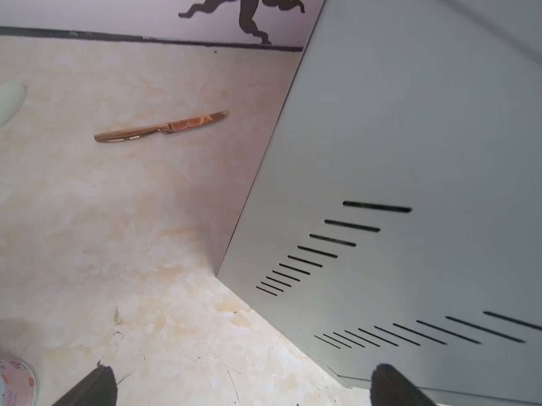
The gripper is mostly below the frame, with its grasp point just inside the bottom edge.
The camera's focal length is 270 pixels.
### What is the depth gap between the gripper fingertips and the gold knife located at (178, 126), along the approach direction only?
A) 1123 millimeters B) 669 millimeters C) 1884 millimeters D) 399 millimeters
D

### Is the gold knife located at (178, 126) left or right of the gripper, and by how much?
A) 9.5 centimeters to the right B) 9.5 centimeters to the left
B

